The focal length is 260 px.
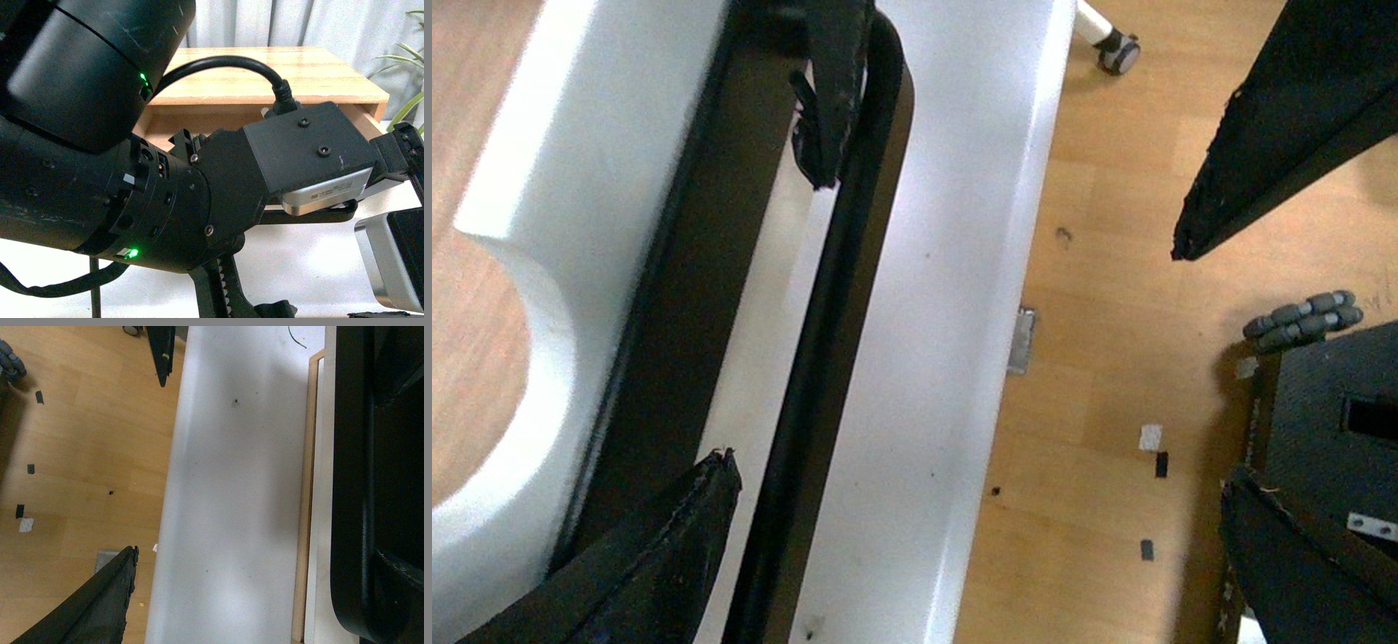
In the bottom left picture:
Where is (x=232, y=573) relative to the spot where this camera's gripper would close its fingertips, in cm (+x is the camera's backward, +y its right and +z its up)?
(-15.6, 1.1, -6.1)

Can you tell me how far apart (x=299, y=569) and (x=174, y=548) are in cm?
15.4

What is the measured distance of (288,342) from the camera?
1.100 feet

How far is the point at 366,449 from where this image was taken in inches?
3.65

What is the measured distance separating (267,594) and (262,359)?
10.46 inches

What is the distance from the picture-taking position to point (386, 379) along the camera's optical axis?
3.80 inches

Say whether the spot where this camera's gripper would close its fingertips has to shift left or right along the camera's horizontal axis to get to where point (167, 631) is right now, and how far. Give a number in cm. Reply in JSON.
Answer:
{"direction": "left", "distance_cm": 4.5}

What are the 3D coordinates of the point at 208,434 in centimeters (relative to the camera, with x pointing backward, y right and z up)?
(-26.4, -0.4, 5.4)

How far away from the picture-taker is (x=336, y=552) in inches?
3.78

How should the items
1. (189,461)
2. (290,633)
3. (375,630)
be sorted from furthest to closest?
(290,633), (189,461), (375,630)

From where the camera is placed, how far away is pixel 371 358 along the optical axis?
101 millimetres

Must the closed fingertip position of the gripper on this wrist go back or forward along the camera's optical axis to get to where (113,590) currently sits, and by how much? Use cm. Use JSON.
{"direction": "back", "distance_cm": 2.0}

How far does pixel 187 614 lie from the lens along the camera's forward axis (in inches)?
9.07

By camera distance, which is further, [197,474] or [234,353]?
[234,353]

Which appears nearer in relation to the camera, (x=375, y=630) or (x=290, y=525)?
(x=375, y=630)

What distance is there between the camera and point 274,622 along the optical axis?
0.272m

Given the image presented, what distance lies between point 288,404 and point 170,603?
25.7 centimetres

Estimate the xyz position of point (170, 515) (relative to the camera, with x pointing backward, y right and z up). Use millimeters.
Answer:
(-235, -37, -24)

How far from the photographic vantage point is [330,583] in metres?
0.096

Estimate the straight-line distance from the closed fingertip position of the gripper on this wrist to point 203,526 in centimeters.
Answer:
15.0

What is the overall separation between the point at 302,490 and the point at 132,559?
0.863 feet

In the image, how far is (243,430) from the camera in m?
0.286

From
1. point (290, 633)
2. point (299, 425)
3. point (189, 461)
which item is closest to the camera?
point (189, 461)

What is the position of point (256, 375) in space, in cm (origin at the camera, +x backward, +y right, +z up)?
(-30.5, 5.1, 13.1)

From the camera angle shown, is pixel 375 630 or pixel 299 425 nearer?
pixel 375 630

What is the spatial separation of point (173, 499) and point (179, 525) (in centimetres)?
2.4

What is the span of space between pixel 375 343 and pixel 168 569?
0.205 m
